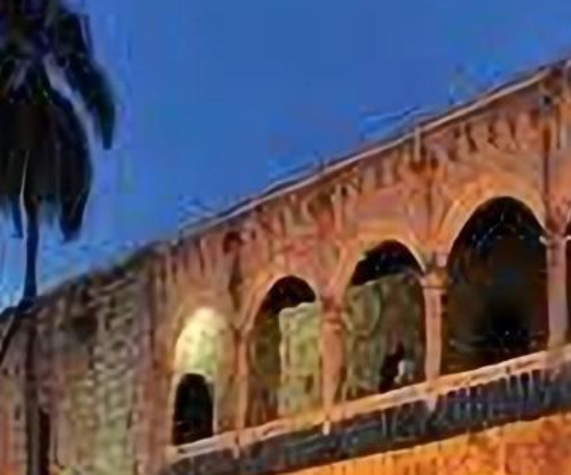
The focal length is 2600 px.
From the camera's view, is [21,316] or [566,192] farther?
[21,316]

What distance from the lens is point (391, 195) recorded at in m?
34.7

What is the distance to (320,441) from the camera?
120 ft

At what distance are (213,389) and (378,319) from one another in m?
4.60

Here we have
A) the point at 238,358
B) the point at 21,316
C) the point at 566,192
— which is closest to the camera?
the point at 566,192

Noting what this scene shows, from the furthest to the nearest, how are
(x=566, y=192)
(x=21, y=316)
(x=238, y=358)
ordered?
(x=21, y=316), (x=238, y=358), (x=566, y=192)

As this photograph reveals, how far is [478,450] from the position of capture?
106 ft

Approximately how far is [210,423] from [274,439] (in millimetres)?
3342

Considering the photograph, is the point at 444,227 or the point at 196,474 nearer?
the point at 444,227

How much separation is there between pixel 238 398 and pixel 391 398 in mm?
5251

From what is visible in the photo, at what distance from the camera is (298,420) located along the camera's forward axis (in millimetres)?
37413

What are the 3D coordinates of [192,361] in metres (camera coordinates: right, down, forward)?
(-1.48, 1.98, 41.50)

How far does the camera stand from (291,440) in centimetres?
3747

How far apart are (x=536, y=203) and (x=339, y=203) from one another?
17.9ft

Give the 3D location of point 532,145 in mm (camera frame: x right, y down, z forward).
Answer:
(2976, -1108, 31331)

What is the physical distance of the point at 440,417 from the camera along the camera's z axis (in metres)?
33.3

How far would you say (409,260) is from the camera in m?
36.6

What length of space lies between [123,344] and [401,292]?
7.73 metres

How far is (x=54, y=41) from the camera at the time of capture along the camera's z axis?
44422 mm

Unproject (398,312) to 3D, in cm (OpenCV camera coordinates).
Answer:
(161, 107, 3708)

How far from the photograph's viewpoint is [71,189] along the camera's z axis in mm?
44170

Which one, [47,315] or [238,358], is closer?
[238,358]

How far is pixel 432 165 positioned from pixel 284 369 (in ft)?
21.9
